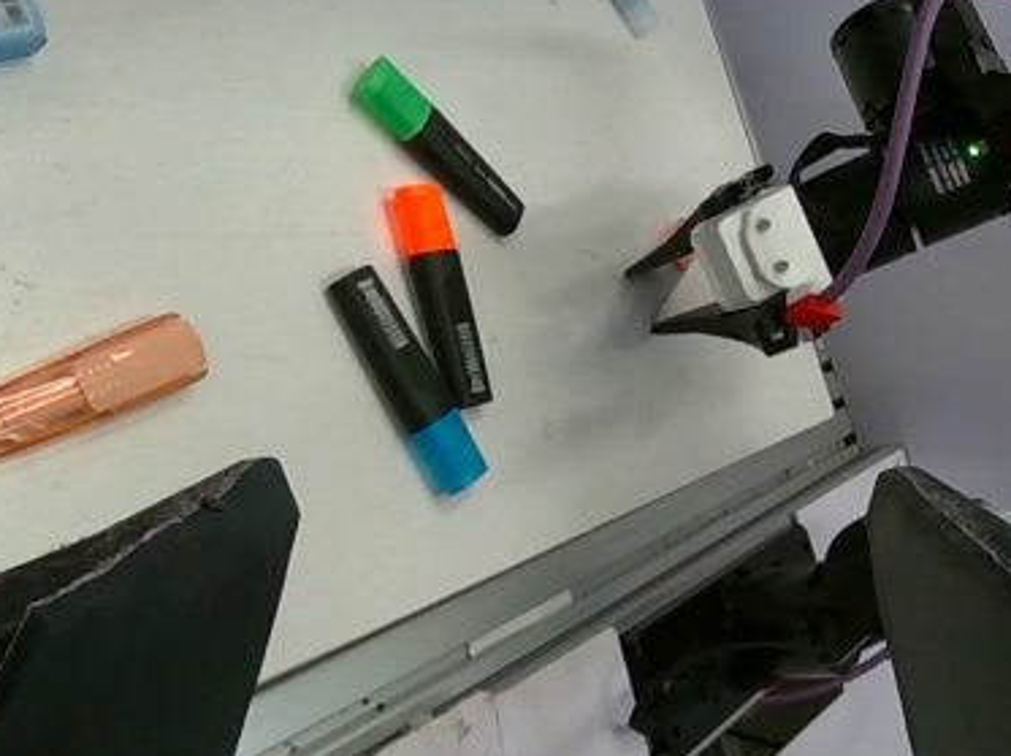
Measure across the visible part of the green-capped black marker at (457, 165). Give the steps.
True size ≈ 10.6 cm
Edge pixels: (363, 72), (517, 225)
Apparent size = √((517 - 363)² + (225 - 72)²) = 217 px
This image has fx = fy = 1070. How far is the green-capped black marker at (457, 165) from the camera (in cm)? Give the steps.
Distance from the camera = focal length · true size / apparent size = 1070 · 10.6 / 217 = 52.3 cm
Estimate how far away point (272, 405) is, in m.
0.417
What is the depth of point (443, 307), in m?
0.485
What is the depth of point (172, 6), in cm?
42.7
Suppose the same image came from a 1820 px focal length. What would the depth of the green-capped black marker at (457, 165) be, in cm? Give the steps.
Distance from the camera = focal length · true size / apparent size = 1820 · 10.6 / 217 = 88.9 cm
